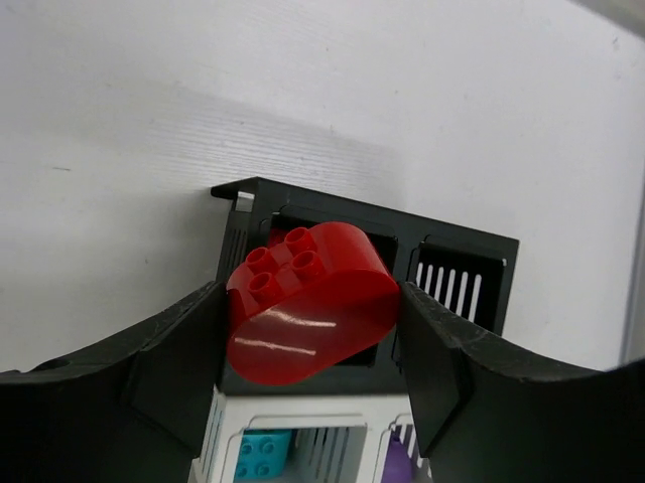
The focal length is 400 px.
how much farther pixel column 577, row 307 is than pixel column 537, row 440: 46 cm
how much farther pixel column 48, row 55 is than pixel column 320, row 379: 4 cm
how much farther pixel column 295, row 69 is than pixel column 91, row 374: 26 cm
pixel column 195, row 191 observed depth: 30 cm
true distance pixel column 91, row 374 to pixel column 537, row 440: 7 cm
